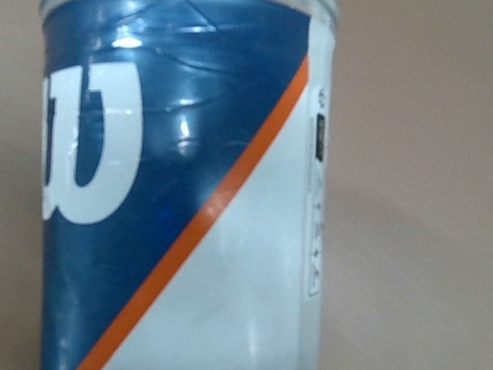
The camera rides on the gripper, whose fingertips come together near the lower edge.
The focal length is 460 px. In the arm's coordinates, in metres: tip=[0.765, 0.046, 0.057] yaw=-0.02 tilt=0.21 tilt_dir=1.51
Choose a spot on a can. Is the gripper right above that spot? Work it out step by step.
Can: pixel (188, 64)
Going straight down, the gripper lands at: (191, 368)
Error right in the picture ~ 0.004 m
Error up in the picture ~ 0.077 m
Picture right, in the arm's axes = (cos(yaw), sin(yaw)) = (cos(-0.02), sin(-0.02)) = (1.000, -0.020)
Picture up, in the arm's axes = (-sin(yaw), cos(yaw)) = (0.020, 1.000)
Move = error right * picture right + error up * picture up = 0.004 * (1.000, -0.020) + 0.077 * (0.020, 1.000) = (0.006, 0.077) m
New position = tip + move = (0.765, 0.046) + (0.006, 0.077) = (0.771, 0.123) m
Length of the move = sqrt(0.006**2 + 0.077**2) = 0.077 m
Lined up (within 0.02 m)? 0.077 >= 0.02, so no
